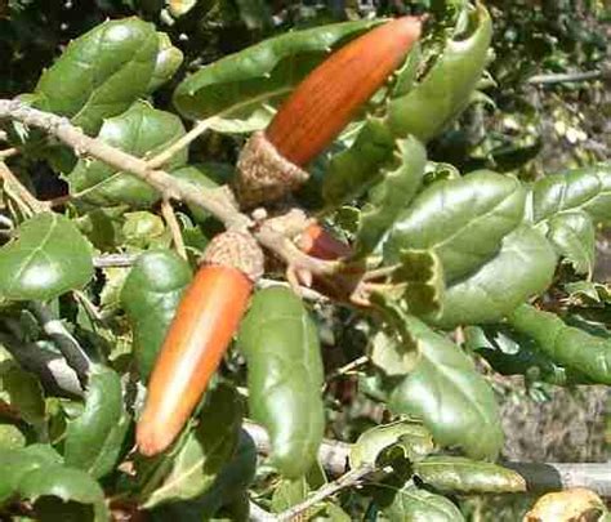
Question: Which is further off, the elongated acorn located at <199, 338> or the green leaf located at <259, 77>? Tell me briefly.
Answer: The more distant is the green leaf.

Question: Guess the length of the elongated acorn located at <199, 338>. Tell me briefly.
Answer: Probably 3 cm.

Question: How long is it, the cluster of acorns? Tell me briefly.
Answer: I make the cluster of acorns about 7 cm.

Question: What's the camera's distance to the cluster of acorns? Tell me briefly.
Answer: The depth is 31 cm.

